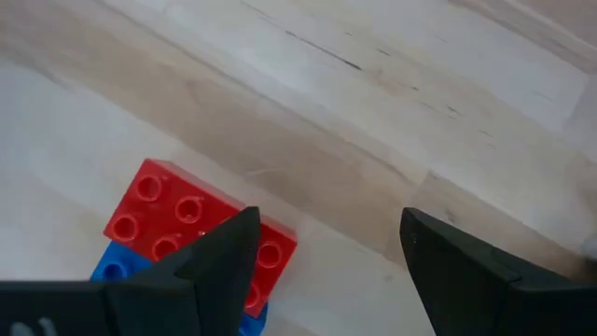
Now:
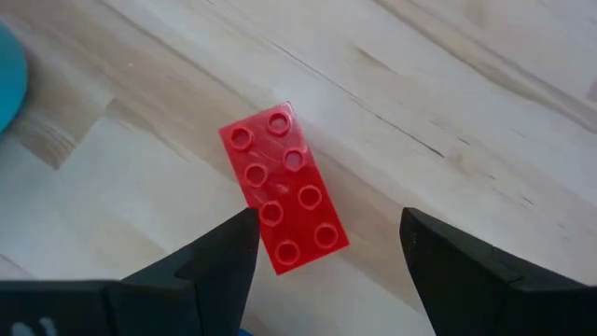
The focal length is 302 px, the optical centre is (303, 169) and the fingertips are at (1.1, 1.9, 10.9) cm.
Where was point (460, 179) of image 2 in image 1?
[381, 93]
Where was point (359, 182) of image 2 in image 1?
[285, 112]
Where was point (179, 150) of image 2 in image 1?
[72, 89]
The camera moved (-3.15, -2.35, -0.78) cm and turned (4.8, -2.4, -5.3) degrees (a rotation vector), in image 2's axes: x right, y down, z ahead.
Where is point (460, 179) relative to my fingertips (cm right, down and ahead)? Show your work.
In image 1: (381, 93)
Lens distortion: small
With the camera's turn undone = (381, 93) rotated by (-4.8, 2.4, 5.3) degrees = (399, 127)
Disparity in x = 399 - 460 = -61 px
Pixels from centre = 399 - 303 = 96 px
Depth = (focal length · move right - pixels from centre · move ahead) / disparity = (302 · (-3.15) - 96 · (-0.78)) / (-61) = (-951.3 - (-74.88)) / (-61) = -876.42 / (-61) = 14.4 cm
Right of the camera = (x - centre x) · depth / focal length = (460 - 303) · 14.4 / 302 = 7.5 cm
Down from the camera = (y - centre y) · depth / focal length = (179 - 169) · 14.4 / 302 = 0.5 cm
Offset = (right, down, depth) - fingertips = (7.5, 0.5, 14.4) - (1.1, 1.9, 10.9) = (6.4, -1.4, 3.5) cm
Between the fingers? no
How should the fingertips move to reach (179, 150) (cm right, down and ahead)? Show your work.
In image 1: (72, 89)
Lens distortion: small
With the camera's turn undone = (72, 89) rotated by (-4.8, 2.4, 5.3) degrees = (103, 98)
Disparity in x = 103 - 179 = -76 px
Pixels from centre = 103 - 303 = -200 px
Depth = (focal length · move right - pixels from centre · move ahead) / disparity = (302 · (-3.15) - (-200) · (-0.78)) / (-76) = (-951.3 - 156) / (-76) = -1107.3 / (-76) = 14.6 cm
Right of the camera = (x - centre x) · depth / focal length = (179 - 303) · 14.6 / 302 = -6.0 cm
Down from the camera = (y - centre y) · depth / focal length = (150 - 169) · 14.6 / 302 = -0.9 cm
Offset = (right, down, depth) - fingertips = (-6.0, -0.9, 14.6) - (1.1, 1.9, 10.9) = (-7.1, -2.8, 3.7) cm
Between the fingers? no
